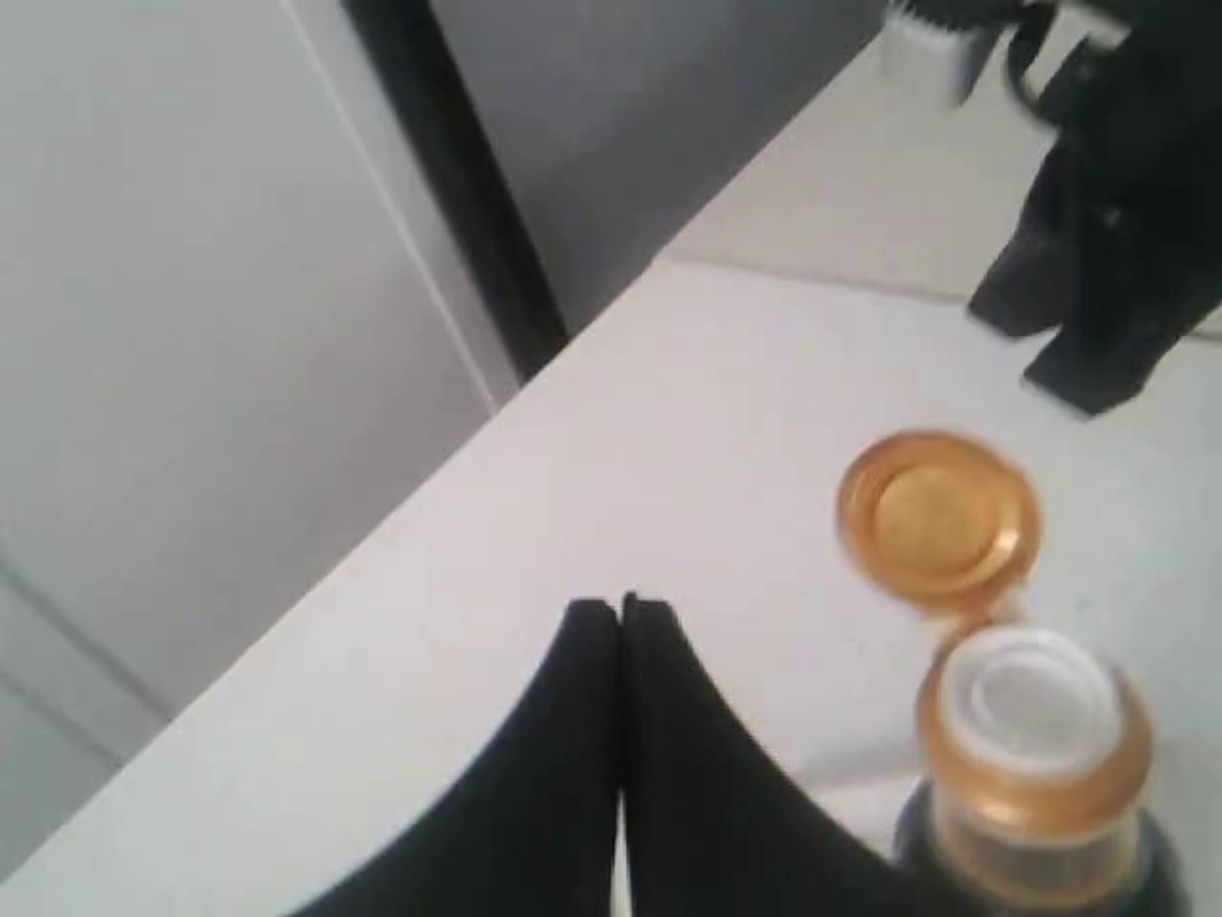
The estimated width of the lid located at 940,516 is 1.6 in.
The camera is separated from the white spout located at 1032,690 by 7.6 in.
